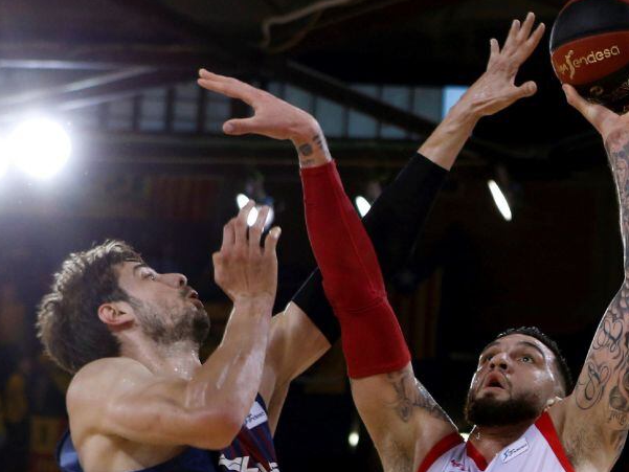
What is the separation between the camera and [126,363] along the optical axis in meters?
5.61

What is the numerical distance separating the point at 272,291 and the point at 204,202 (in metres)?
17.7

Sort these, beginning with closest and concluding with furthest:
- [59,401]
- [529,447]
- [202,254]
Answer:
[529,447], [59,401], [202,254]

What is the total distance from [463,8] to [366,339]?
29.7 feet

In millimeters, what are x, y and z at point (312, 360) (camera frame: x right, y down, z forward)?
(-7, 388, 6917)

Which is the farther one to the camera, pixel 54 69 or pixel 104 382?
pixel 54 69

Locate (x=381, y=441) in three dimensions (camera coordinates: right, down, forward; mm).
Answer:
(205, 627, 6773)

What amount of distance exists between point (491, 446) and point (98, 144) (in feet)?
37.2

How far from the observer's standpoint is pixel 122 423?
522cm

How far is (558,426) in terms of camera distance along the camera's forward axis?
624 centimetres

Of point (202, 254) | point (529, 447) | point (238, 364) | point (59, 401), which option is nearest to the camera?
point (238, 364)

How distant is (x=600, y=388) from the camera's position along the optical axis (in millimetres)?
5947

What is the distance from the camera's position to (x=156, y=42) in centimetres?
1411

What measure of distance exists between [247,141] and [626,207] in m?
11.6

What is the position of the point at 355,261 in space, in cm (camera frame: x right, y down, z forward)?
(11, 7, 617)

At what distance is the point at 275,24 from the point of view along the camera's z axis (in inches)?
508

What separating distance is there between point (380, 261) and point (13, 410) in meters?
11.4

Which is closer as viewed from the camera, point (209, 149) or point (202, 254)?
point (209, 149)

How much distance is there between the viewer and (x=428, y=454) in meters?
6.59

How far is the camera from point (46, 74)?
870 inches

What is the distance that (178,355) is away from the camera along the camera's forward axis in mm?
5973

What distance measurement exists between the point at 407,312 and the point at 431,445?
1428cm

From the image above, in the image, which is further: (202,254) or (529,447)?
(202,254)
